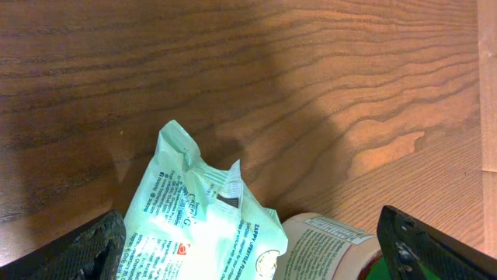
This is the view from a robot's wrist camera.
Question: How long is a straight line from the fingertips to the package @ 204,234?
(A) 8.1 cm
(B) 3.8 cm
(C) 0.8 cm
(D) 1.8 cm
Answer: (D)

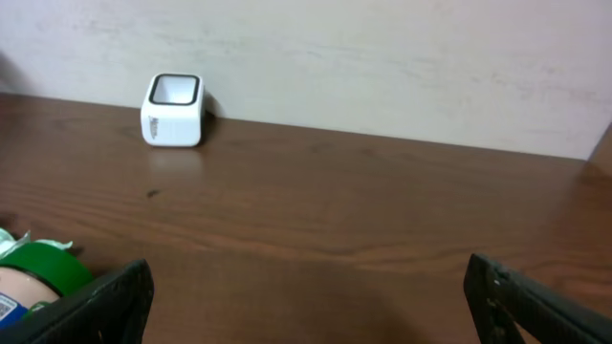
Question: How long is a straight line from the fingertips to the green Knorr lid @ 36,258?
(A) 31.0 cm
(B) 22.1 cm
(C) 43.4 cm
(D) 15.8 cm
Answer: (B)

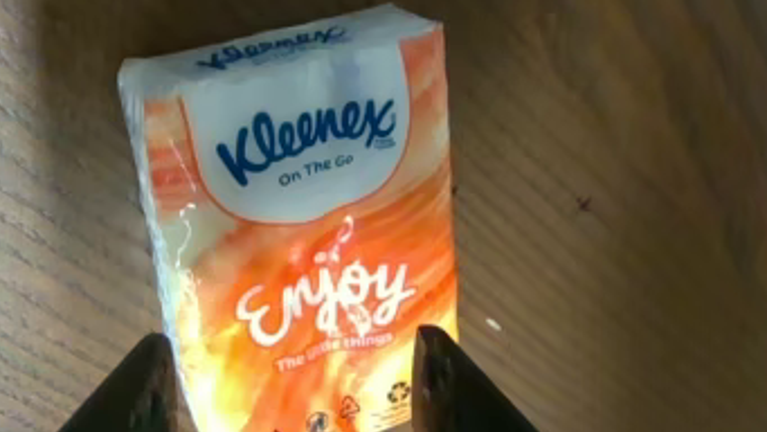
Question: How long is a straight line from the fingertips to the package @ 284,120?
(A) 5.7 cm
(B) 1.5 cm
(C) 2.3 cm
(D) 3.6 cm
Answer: (D)

